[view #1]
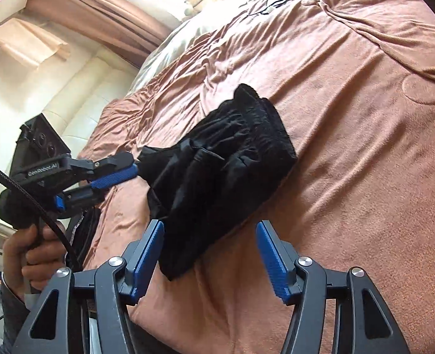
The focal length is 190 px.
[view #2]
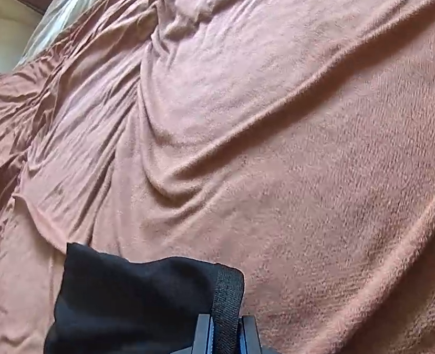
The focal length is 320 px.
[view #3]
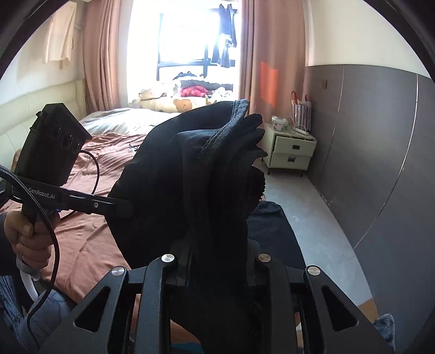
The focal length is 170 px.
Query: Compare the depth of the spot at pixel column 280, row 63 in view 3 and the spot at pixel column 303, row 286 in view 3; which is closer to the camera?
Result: spot at pixel column 303, row 286 in view 3
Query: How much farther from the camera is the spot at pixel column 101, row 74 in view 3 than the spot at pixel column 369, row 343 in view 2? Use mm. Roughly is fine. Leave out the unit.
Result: 1158
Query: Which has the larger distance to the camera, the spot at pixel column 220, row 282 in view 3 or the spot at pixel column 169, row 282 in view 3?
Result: spot at pixel column 220, row 282 in view 3
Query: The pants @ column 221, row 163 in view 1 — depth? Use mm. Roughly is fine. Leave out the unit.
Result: 188
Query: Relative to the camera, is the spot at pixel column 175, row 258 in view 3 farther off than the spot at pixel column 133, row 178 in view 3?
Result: No
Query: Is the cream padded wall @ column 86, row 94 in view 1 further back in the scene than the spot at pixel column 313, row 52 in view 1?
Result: Yes
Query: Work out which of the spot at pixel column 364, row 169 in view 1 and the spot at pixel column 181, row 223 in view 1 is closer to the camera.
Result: spot at pixel column 364, row 169 in view 1
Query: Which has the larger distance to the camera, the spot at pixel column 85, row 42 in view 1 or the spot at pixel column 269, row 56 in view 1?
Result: spot at pixel column 85, row 42 in view 1
